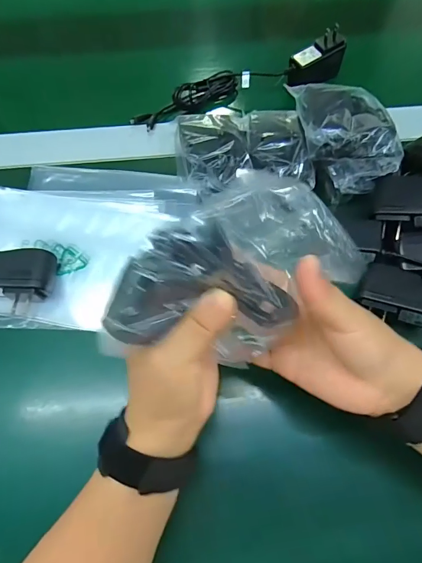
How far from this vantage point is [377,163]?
0.355 metres

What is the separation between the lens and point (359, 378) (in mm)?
230

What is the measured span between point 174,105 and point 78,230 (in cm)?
20.2

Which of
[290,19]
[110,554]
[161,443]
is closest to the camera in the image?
[161,443]

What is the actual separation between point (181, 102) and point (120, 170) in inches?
4.63

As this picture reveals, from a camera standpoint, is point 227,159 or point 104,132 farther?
point 104,132

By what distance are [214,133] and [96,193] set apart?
0.146 meters

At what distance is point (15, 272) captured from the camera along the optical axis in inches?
13.22

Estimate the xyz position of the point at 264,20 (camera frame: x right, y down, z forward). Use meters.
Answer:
(0.187, -0.911, 1.281)

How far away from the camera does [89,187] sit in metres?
0.412

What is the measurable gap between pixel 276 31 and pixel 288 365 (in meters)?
1.403

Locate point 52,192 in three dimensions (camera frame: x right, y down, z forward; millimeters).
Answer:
(-175, -99, 407)

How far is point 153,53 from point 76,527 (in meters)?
1.633

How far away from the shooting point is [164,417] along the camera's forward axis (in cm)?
21.3

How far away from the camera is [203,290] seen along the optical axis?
0.670ft

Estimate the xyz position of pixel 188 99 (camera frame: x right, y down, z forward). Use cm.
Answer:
(-2.7, -22.4, 45.3)

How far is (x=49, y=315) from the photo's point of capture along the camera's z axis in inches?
13.82

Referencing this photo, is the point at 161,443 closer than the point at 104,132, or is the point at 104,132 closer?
the point at 161,443

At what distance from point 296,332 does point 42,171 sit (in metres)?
0.338

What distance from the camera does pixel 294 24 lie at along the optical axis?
126.4 cm

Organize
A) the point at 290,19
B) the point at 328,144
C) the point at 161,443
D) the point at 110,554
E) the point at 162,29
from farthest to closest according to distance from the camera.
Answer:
the point at 162,29 > the point at 290,19 > the point at 328,144 > the point at 110,554 > the point at 161,443

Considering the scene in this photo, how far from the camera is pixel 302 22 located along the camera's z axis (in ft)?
4.131

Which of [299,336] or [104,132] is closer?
[299,336]
